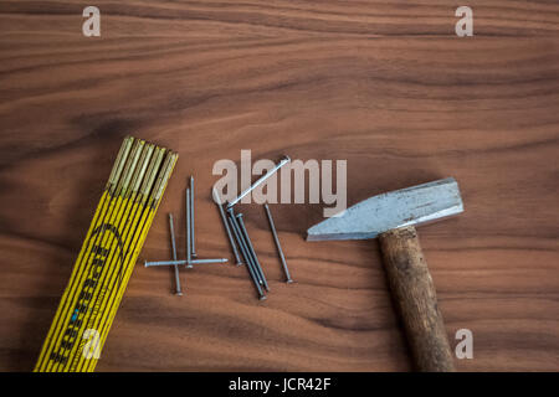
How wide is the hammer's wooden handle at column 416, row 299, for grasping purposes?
Close to 0.9 inches.
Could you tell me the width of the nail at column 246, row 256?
0.1 inches or so.
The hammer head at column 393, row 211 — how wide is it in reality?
Somewhere near 0.8 inches.
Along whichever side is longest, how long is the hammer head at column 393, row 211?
My estimate is 3.7 inches.
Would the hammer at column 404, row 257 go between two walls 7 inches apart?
Yes
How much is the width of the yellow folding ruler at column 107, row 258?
About 1.3 inches, judging by the image.
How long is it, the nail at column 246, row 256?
2.3 inches or so.
